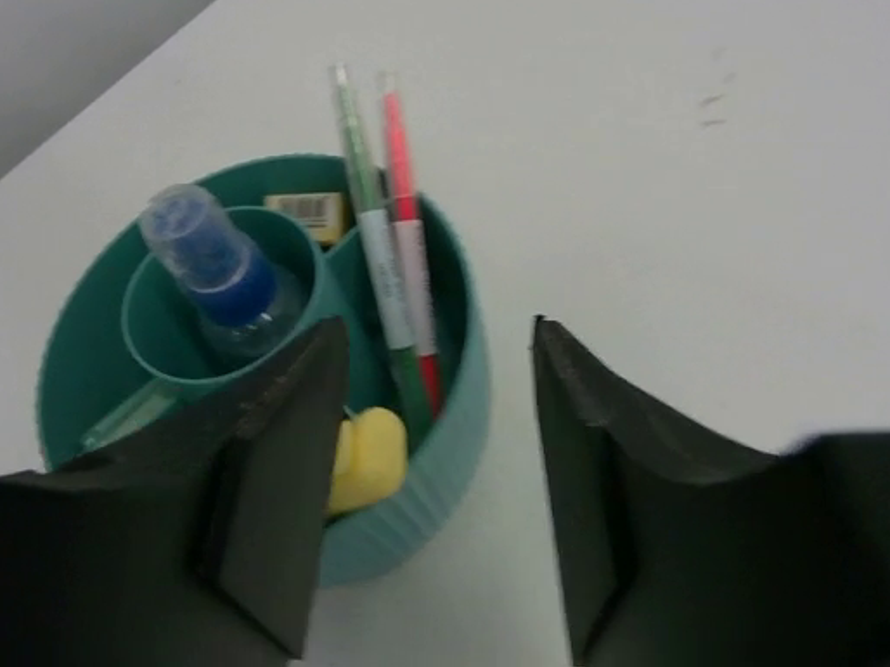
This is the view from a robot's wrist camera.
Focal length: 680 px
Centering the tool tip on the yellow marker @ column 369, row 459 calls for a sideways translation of 0.7 inches left.
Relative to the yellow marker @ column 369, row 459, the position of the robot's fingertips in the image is higher.
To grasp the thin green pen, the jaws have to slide left.
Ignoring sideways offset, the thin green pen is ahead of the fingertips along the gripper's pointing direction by 3.2 inches.
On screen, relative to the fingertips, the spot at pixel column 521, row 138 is higher.
